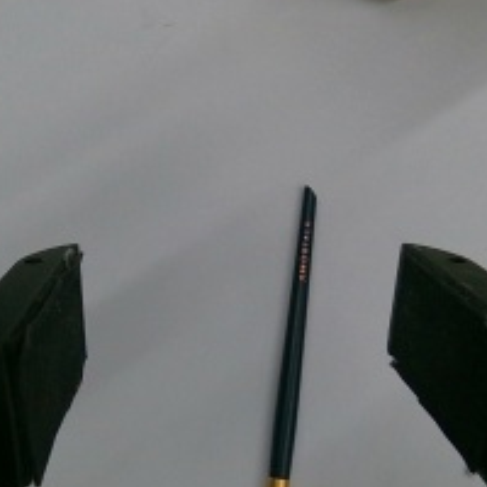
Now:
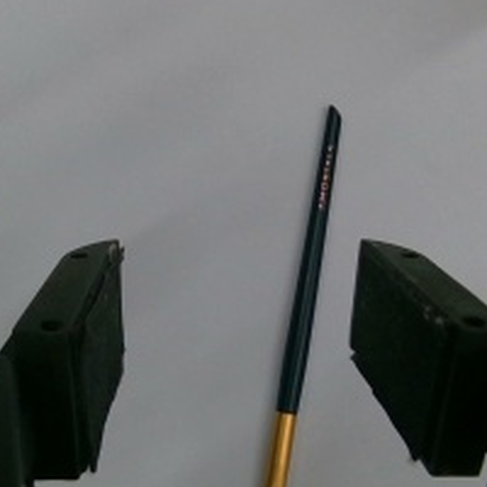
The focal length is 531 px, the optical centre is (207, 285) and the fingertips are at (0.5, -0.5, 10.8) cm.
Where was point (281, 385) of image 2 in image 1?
[272, 450]
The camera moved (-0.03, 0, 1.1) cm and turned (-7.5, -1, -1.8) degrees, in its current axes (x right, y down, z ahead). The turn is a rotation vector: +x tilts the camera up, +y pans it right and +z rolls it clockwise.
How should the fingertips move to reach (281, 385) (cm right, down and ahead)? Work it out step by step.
In image 1: (272, 450)
Lens distortion: small
Without the rotation = (272, 450) rotated by (7.5, 1, 1.8) degrees = (275, 379)
Disparity in x = 275 - 281 = -6 px, too small to triangulate
Depth ≈ 18.6 cm
Right of the camera = (x - centre x) × depth / focal length = (281 - 207) × 18.6 / 531 = 2.6 cm
Down from the camera = (y - centre y) × depth / focal length = (385 - 285) × 18.6 / 531 = 3.5 cm
From the fingertips = (right, down, depth) - fingertips = (2.6, 3.5, 18.6) - (0.5, -0.5, 10.8) = (2.1, 4.0, 7.8) cm
Between the fingers? no
